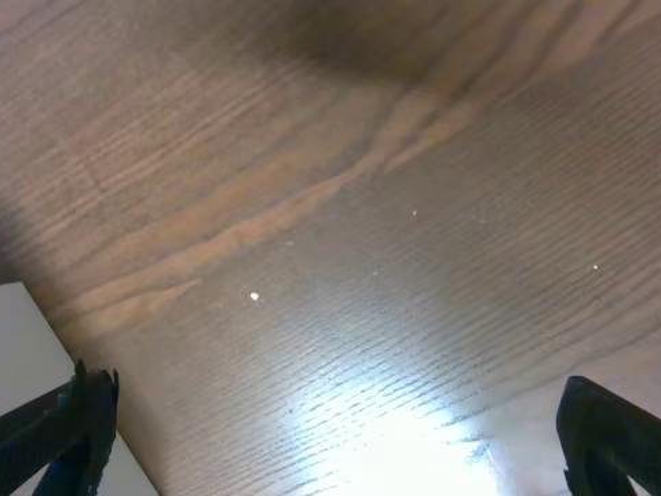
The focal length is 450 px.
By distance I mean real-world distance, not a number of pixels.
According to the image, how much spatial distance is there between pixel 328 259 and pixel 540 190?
0.136 m

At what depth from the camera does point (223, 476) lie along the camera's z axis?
30.3 cm

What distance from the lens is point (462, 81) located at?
26.7 cm

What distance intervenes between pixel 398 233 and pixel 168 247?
0.493 ft

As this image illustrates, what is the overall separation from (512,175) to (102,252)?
27.0cm

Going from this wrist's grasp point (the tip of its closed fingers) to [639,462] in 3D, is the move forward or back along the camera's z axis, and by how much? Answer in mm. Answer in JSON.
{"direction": "back", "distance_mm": 24}

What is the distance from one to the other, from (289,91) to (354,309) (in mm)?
143

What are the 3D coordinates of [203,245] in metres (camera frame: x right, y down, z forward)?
(-0.083, -0.001, 0.293)

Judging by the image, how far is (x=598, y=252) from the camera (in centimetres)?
26.6

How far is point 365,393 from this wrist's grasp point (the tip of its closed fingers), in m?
0.203

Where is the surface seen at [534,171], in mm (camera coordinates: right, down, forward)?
(123, -46, 267)

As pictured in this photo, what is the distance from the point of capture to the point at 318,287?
0.286 meters

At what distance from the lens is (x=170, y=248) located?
29.5cm

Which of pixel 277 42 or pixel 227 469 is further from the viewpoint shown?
pixel 227 469

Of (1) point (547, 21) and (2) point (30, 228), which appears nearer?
(1) point (547, 21)

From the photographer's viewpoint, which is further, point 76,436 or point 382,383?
point 382,383

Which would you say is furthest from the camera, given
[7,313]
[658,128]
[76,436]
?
[7,313]

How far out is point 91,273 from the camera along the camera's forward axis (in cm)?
30.3

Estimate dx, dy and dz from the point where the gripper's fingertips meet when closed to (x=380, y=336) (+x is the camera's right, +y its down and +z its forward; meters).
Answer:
(0.031, 0.022, 0.189)

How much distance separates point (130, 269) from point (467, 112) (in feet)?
0.785

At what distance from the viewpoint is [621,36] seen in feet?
0.838

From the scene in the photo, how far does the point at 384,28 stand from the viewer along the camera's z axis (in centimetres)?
27.0

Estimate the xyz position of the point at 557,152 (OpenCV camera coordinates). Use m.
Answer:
(0.136, -0.057, 0.264)

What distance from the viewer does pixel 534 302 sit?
0.894 feet

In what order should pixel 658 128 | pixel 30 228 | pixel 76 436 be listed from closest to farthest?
pixel 76 436
pixel 658 128
pixel 30 228

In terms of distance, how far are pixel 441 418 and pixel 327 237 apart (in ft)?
0.447

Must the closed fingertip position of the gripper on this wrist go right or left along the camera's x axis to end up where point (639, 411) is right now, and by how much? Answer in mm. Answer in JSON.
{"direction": "right", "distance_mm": 52}
